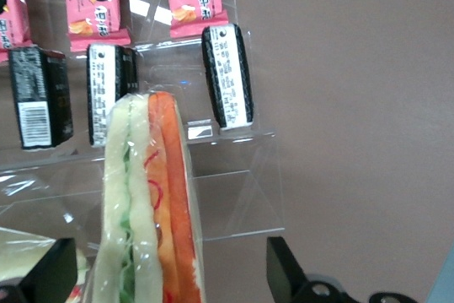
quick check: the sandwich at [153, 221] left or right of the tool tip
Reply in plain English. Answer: The sandwich at [153, 221] is positioned to the gripper's left.
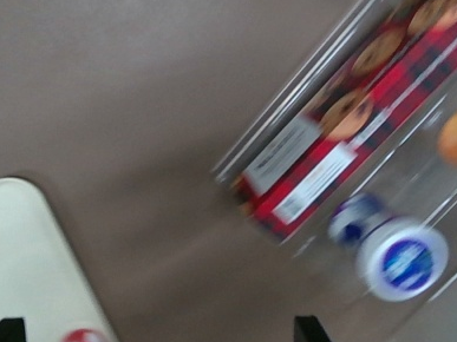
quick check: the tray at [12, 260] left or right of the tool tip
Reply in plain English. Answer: The tray at [12, 260] is positioned to the gripper's left.
